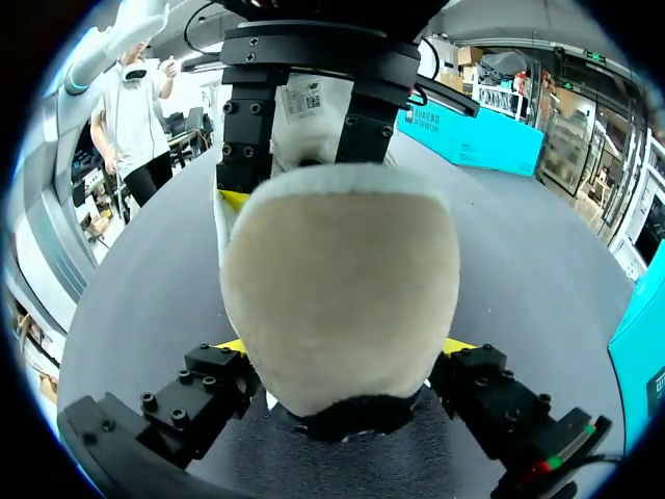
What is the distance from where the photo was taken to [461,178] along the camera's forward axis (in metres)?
0.336

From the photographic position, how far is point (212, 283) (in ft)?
0.533

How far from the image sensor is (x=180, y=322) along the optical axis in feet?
0.431

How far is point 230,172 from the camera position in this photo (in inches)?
3.43

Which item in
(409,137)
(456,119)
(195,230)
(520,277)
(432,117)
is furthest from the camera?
(409,137)

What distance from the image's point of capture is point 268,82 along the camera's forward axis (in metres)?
0.065

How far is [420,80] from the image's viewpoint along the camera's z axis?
0.223 ft

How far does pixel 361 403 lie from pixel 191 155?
12.907 feet

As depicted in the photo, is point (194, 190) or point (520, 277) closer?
point (520, 277)

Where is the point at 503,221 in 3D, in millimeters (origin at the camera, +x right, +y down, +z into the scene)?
(211, -46, 238)

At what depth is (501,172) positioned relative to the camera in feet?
1.308

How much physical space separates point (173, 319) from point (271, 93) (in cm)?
17.7

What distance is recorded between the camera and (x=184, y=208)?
267mm

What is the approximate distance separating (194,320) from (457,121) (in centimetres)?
50.7

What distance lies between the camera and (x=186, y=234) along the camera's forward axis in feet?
0.711

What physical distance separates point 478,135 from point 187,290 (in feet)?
1.754

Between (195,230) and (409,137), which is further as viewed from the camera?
(409,137)

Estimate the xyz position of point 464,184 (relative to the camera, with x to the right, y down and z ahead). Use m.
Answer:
(0.199, -0.121, 0.316)

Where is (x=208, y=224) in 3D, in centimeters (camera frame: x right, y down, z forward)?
(-17.2, -4.0, 23.0)

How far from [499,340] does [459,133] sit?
1.292ft

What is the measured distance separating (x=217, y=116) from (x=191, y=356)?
2.252 metres

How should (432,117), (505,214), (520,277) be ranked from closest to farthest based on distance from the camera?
(520,277) → (505,214) → (432,117)
